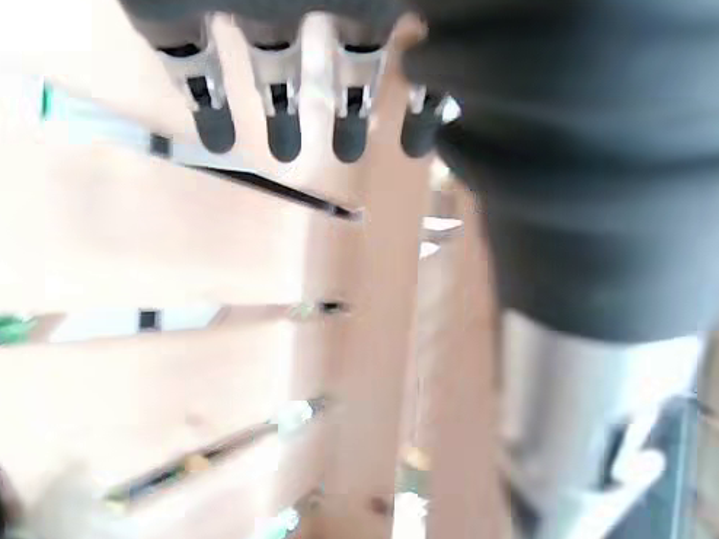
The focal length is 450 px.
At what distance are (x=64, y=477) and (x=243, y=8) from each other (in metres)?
0.185

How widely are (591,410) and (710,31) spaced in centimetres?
5.3

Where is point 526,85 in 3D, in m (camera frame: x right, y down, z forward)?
(0.018, -0.020, 0.051)

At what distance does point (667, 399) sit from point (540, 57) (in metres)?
0.060

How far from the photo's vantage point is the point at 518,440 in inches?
3.27

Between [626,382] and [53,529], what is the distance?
0.185m

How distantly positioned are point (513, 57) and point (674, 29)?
0.046ft

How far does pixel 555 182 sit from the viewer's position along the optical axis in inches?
2.21

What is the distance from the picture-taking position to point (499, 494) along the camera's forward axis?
338mm

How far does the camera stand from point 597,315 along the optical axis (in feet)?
0.212

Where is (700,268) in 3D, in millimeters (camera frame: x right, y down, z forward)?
(42, 0, 60)

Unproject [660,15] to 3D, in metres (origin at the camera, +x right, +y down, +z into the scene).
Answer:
(0.027, -0.023, 0.043)

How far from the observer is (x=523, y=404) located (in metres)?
0.079

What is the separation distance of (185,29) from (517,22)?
0.248 ft

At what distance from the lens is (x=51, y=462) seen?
165mm

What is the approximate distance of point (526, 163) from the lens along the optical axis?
0.057 meters

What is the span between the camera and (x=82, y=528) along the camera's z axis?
0.162 m

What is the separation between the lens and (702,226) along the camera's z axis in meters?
0.056
